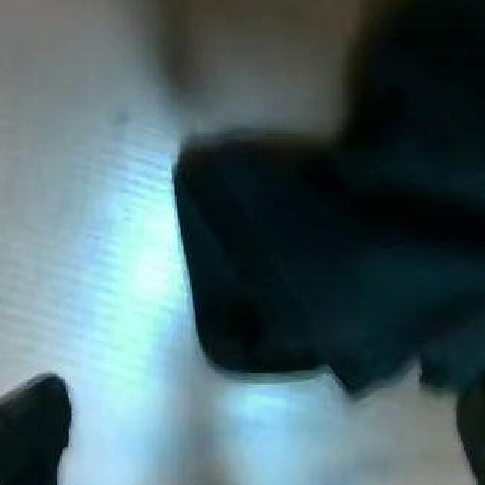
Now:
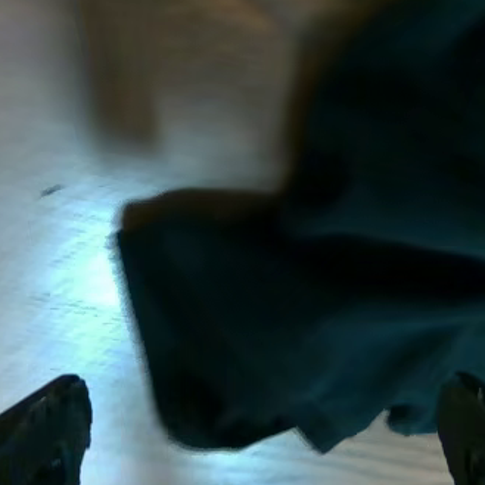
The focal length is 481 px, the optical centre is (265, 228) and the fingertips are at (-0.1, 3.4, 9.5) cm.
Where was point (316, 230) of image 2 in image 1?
[366, 173]
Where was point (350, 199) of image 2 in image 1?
[401, 144]
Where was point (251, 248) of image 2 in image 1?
[304, 186]
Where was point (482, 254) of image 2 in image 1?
out of view
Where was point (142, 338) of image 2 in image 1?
[188, 271]
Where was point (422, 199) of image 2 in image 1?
[476, 150]
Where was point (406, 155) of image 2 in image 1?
[463, 107]
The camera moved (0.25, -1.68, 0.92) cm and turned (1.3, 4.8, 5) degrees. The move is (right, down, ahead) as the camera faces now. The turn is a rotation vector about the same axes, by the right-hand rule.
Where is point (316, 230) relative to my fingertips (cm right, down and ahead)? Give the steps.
In image 1: (366, 173)
Lens distortion: small
With the camera's turn undone = (366, 173) rotated by (-1.3, -4.8, -5) degrees = (320, 178)
Parallax in y = 178 − 230 = -52 px
Pixels from centre = 178 − 228 = -50 px
Depth = (focal length × move down − pixels from centre × move ahead) / parallax = (481 × (-1.68) − (-50) × 0.92) / (-52) = (-808.08 − (-46)) / (-52) = -762.08 / (-52) = 14.7 cm
Right of the camera = (x − centre x) × depth / focal length = (316 − 265) × 14.7 / 481 = 1.6 cm
Down from the camera = (y − centre y) × depth / focal length = (230 − 228) × 14.7 / 481 = 0.1 cm
From the fingertips = (right, down, depth) − fingertips = (1.6, 0.1, 14.7) − (-0.1, 3.4, 9.5) = (1.7, -3.3, 5.2) cm
Would the fingertips close on that exact spot? no
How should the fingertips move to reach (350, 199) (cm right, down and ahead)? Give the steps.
In image 1: (401, 144)
Lens distortion: small
With the camera's turn undone = (401, 144) rotated by (-1.3, -4.8, -5) degrees = (351, 147)
Parallax in y = 147 − 199 = -52 px
Pixels from centre = 147 − 228 = -81 px
Depth = (focal length × move down − pixels from centre × move ahead) / parallax = (481 × (-1.68) − (-81) × 0.92) / (-52) = (-808.08 − (-74.52)) / (-52) = -733.56 / (-52) = 14.1 cm
Right of the camera = (x − centre x) × depth / focal length = (350 − 265) × 14.1 / 481 = 2.5 cm
Down from the camera = (y − centre y) × depth / focal length = (199 − 228) × 14.1 / 481 = -0.9 cm
From the fingertips = (right, down, depth) − fingertips = (2.5, -0.9, 14.1) − (-0.1, 3.4, 9.5) = (2.6, -4.3, 4.6) cm
Would the fingertips close on that exact spot? no
